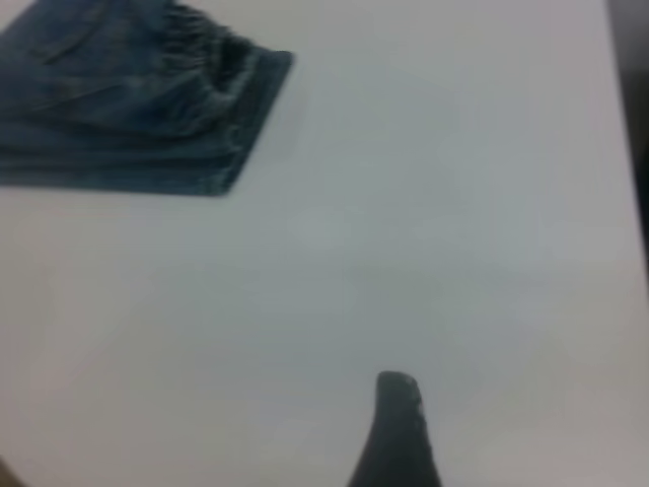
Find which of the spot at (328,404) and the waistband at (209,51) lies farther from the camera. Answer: Looks like the waistband at (209,51).
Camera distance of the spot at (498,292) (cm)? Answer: Roughly 44.9 centimeters.
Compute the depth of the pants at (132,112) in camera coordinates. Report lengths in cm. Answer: Looks like 49.1 centimeters.
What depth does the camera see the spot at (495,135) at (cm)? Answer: About 53.9 centimeters.
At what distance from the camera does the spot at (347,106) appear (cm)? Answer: It's roughly 56.6 centimeters from the lens.
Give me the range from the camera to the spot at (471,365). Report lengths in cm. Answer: The depth is 41.8 centimeters.
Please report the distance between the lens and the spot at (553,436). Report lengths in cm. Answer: I'd say 38.8 centimeters.
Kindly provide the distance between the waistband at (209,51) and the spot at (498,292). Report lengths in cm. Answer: It comes to 30.8 centimeters.
